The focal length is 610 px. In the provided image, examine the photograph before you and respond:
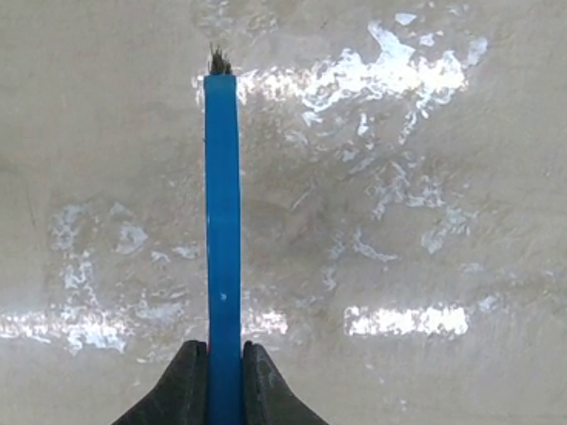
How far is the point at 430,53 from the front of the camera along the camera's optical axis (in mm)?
271

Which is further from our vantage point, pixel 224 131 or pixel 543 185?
pixel 543 185

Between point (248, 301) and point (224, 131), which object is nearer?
point (224, 131)

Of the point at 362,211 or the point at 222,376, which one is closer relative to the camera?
the point at 222,376

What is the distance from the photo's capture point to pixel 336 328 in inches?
11.28

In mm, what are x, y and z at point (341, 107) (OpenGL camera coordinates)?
(25, 45, -275)

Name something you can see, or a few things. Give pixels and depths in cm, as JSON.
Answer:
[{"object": "thin blue brush", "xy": [218, 213], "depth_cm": 13.8}]

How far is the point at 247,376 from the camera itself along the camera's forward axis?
4.61 inches

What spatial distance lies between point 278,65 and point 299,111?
0.072 feet

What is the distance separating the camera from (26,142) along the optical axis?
0.282 m

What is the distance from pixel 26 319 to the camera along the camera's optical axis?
0.292 m

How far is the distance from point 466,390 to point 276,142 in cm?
14.7

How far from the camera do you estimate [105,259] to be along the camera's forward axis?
0.941ft

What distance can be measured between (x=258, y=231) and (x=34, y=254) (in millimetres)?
111

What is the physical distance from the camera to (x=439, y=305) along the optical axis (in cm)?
28.4

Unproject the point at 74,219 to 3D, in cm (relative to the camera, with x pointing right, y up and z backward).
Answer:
(-10.0, -0.3, -28.5)

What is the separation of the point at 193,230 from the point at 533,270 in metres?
0.156

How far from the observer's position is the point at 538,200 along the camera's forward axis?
0.277 metres
